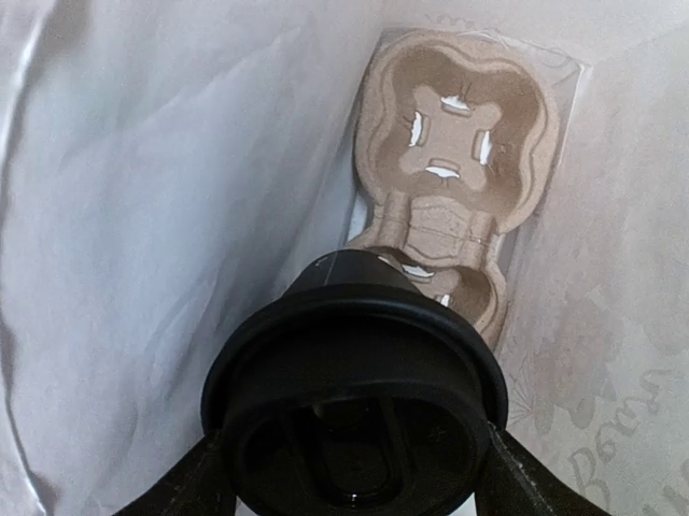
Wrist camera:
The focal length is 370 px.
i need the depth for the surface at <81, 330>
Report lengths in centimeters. ~17.0 cm.
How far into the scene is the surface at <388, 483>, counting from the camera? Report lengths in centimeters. ~8.4 cm.
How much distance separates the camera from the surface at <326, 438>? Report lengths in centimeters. ~8.6 cm.
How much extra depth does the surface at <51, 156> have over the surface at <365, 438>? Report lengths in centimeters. ~5.5 cm.
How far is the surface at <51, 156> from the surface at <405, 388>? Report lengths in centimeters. ~19.9 cm.
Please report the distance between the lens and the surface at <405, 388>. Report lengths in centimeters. ~7.2 cm.
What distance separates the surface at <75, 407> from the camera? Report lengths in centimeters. ~16.8 cm.
